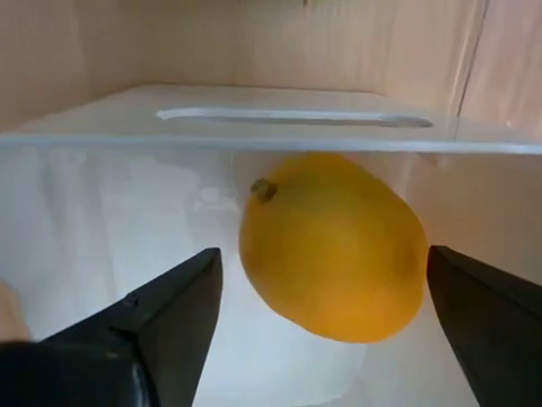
Q: The yellow lemon — how much sideways and how much up or down to line up in m? Just the number. Positive means right and up.
A: (0.003, 0.005)
Q: Distance of the yellow lemon from the lens in m? Just the number.
A: 0.102
